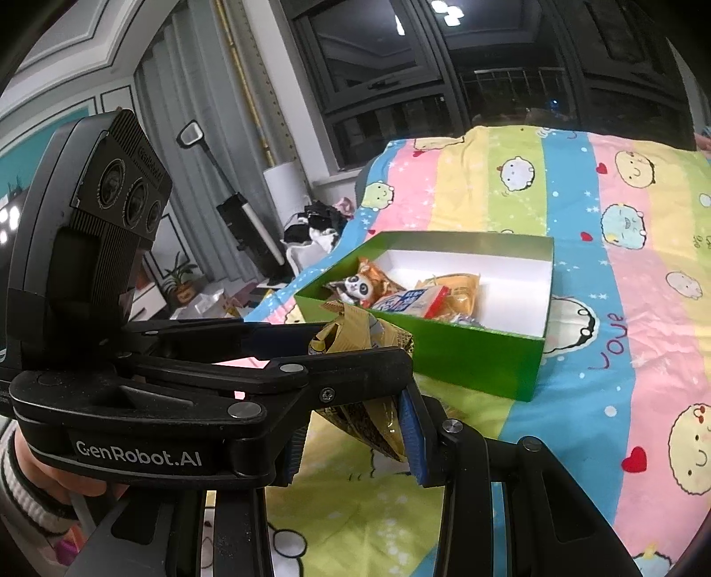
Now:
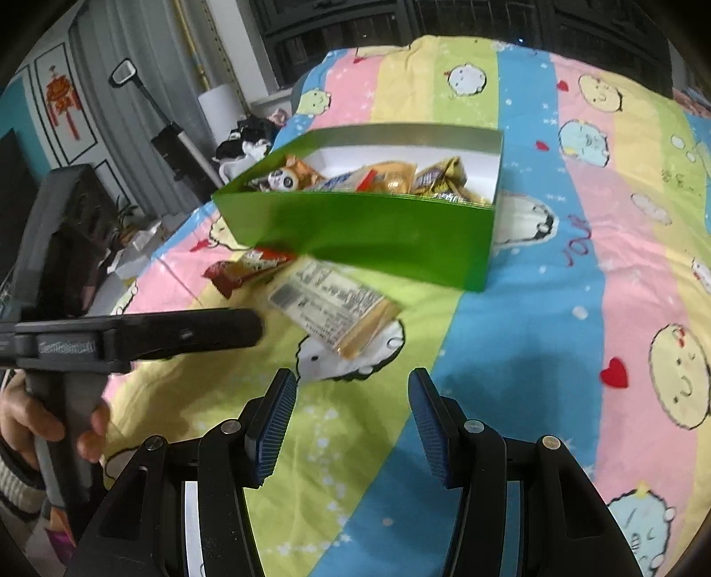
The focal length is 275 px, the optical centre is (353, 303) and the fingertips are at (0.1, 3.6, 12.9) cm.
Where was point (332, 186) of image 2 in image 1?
[407, 303]
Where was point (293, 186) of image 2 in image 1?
[368, 293]
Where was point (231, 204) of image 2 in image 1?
[311, 305]
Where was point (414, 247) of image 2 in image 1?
[476, 364]
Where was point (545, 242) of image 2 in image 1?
[587, 346]
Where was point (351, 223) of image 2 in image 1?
[424, 341]
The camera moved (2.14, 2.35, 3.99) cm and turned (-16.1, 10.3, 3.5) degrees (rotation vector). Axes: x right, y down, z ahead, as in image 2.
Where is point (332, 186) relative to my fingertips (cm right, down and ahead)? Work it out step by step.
Same point in image 1: (407, 303)
Lens distortion: too large to triangulate
Estimated depth ≈ 22.8 cm
Right of the camera ≈ -1.9 cm
Down from the camera ≈ -10.4 cm
From the fingertips = (right, down, depth) − fingertips = (-1.9, -10.4, 22.8) − (0.1, 3.6, 12.9) = (-2.0, -14.0, 9.9) cm
Between the fingers? no
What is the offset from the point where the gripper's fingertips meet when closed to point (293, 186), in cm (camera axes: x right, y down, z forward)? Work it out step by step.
Same point in image 1: (368, 293)
Lens distortion: too large to triangulate
Estimated depth ≈ 27.8 cm
Right of the camera ≈ -6.6 cm
Down from the camera ≈ -12.9 cm
From the fingertips = (right, down, depth) − fingertips = (-6.6, -12.9, 27.8) − (0.1, 3.6, 12.9) = (-6.7, -16.5, 14.9) cm
Between the fingers? no
